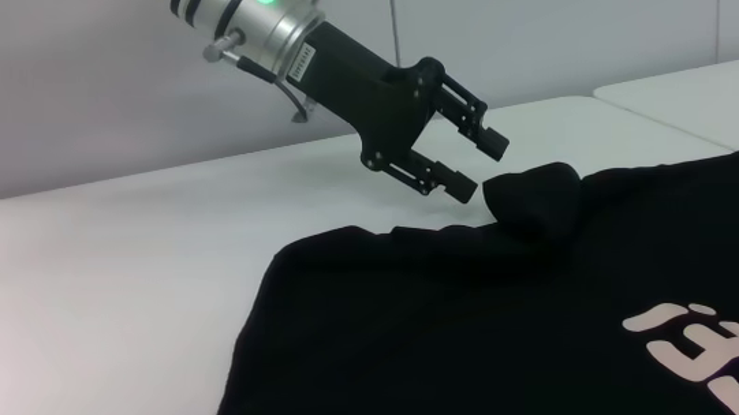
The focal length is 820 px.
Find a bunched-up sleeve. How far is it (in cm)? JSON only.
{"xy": [536, 195], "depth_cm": 54.5}
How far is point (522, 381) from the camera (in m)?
0.387
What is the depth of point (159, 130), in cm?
75.8
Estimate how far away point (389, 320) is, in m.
0.443
